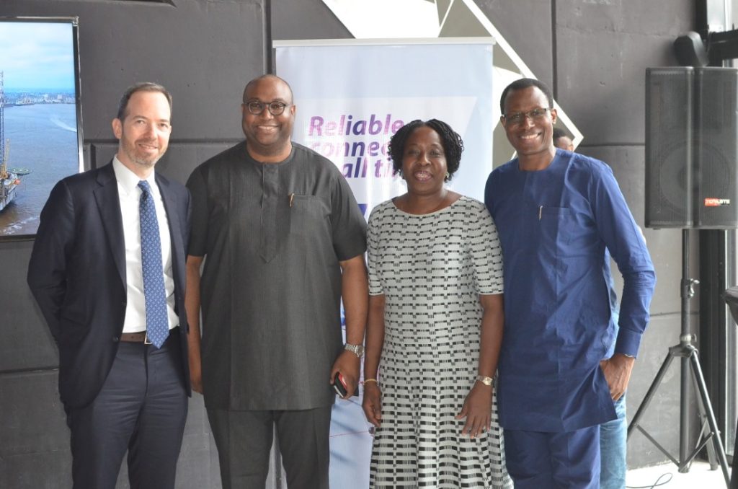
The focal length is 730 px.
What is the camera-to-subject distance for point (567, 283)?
7.30 feet

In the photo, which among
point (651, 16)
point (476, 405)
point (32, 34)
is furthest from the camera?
point (651, 16)

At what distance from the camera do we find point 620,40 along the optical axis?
4.14 m

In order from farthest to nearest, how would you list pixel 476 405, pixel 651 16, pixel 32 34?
pixel 651 16 > pixel 32 34 > pixel 476 405

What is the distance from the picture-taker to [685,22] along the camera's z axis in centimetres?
427

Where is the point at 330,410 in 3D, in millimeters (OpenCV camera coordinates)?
(-131, 564, 2475)

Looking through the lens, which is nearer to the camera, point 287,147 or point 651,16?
point 287,147

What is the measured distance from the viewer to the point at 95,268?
2.23 meters

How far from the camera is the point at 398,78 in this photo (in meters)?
3.37

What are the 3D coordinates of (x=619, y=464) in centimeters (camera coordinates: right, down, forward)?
(103, 91, 300)

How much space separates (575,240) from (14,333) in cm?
242

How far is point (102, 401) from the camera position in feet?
7.26

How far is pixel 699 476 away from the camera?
13.4 feet

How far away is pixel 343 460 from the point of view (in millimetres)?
3316

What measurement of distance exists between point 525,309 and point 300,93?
1.61 m

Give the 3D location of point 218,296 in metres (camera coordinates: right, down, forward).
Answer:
(-0.49, 0.17, 2.38)

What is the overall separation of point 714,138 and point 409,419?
2.38 m

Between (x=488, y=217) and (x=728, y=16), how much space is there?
286 cm

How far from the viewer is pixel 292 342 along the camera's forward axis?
2.36m

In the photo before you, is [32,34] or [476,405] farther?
[32,34]

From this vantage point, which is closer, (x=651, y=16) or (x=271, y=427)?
(x=271, y=427)

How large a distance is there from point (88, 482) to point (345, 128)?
6.05ft

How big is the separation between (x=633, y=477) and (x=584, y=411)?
7.31ft
